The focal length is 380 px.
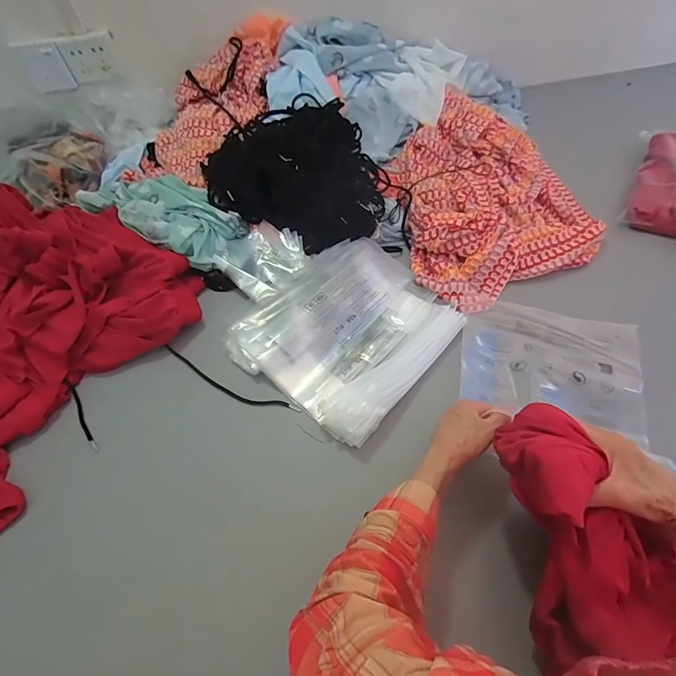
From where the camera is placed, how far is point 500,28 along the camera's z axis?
3.786ft

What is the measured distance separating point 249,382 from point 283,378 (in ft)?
0.186

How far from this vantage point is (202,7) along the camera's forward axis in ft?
2.556

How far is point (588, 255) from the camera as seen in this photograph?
67.0 centimetres

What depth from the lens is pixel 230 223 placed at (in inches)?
27.77

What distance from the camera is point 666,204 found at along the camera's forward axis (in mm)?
685

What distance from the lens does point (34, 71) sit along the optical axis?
2.602 feet

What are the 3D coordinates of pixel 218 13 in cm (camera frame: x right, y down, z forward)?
(-25.1, -67.9, 79.2)

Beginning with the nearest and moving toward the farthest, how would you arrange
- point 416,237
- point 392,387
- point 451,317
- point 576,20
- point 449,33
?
point 392,387, point 451,317, point 416,237, point 576,20, point 449,33

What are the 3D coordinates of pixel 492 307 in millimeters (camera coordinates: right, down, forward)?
(251, -49, 616)

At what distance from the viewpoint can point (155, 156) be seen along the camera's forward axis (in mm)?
817

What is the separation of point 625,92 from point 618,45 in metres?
0.133

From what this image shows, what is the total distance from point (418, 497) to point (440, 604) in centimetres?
19.3

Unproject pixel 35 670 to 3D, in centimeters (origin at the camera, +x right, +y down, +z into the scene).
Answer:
(-32.8, 36.1, 41.0)

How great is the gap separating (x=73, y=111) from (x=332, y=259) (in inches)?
29.00

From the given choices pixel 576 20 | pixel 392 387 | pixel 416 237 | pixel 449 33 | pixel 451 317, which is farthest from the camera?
pixel 449 33

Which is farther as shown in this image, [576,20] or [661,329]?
[576,20]

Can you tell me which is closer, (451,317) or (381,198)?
(451,317)

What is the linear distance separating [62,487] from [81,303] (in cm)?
26.2

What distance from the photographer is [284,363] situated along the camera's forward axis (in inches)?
22.19

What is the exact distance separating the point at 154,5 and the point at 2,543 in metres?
0.984

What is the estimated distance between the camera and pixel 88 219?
68.2cm

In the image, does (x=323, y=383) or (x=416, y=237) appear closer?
(x=323, y=383)
